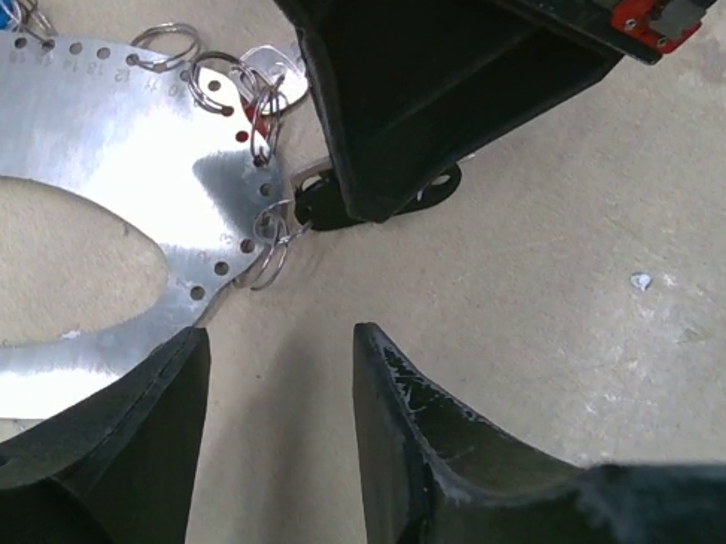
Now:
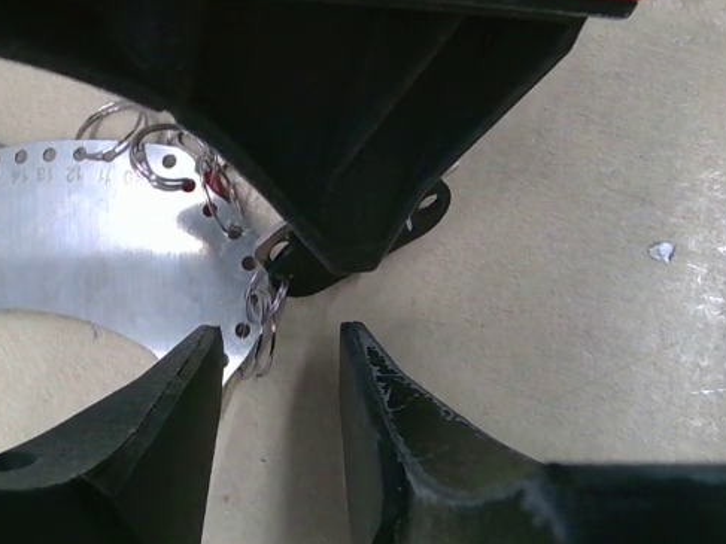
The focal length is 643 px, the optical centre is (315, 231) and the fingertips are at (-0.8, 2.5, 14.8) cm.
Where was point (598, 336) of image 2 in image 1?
[573, 337]
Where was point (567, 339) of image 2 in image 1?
[547, 334]
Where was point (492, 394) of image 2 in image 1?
[473, 365]
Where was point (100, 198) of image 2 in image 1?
[142, 103]
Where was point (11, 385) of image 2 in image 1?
[34, 257]
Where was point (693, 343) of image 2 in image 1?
[649, 362]
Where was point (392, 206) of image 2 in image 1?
[418, 170]
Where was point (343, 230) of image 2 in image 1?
[374, 178]
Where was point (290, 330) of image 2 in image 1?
[297, 264]
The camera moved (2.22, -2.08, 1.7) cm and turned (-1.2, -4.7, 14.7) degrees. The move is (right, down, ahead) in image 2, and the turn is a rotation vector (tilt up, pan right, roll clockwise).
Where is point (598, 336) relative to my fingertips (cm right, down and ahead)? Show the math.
Same point in image 1: (573, 337)
Lens distortion: small
Without the rotation = (573, 337) rotated by (1.2, 4.7, -14.7) degrees = (653, 249)
Disparity in y = 249 - 336 = -87 px
Pixels from centre = 249 - 231 = 18 px
Depth = (focal length * move down - pixels from centre * move ahead) / disparity = (643 * (-2.08) - 18 * 1.7) / (-87) = (-1337.44 - 30.6) / (-87) = -1368.04 / (-87) = 15.7 cm
Right of the camera = (x - centre x) * depth / focal length = (598 - 315) * 15.7 / 643 = 6.9 cm
Down from the camera = (y - centre y) * depth / focal length = (336 - 231) * 15.7 / 643 = 2.6 cm
Offset = (right, down, depth) - fingertips = (6.9, 2.6, 15.7) - (-0.8, 2.5, 14.8) = (7.7, 0.1, 0.9) cm
Between the fingers? no
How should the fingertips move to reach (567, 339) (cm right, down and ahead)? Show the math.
Same point in image 1: (547, 334)
Lens distortion: small
Without the rotation = (547, 334) rotated by (1.2, 4.7, -14.7) degrees = (625, 253)
Disparity in y = 253 - 339 = -86 px
Pixels from centre = 253 - 231 = 22 px
Depth = (focal length * move down - pixels from centre * move ahead) / disparity = (643 * (-2.08) - 22 * 1.7) / (-86) = (-1337.44 - 37.4) / (-86) = -1374.84 / (-86) = 16.0 cm
Right of the camera = (x - centre x) * depth / focal length = (567 - 315) * 16.0 / 643 = 6.3 cm
Down from the camera = (y - centre y) * depth / focal length = (339 - 231) * 16.0 / 643 = 2.7 cm
Offset = (right, down, depth) - fingertips = (6.3, 2.7, 16.0) - (-0.8, 2.5, 14.8) = (7.1, 0.2, 1.2) cm
Between the fingers? no
